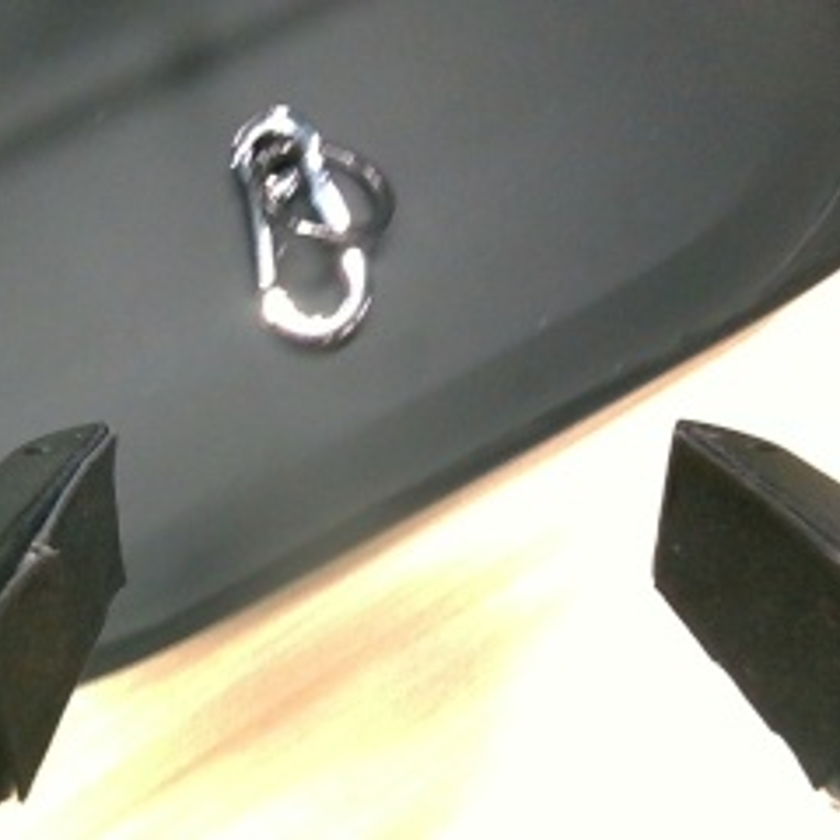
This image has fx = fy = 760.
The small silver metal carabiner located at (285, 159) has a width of 0.03 meters.
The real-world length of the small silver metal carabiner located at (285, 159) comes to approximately 0.05 meters.
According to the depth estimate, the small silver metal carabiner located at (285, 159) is 0.17 meters from the camera.
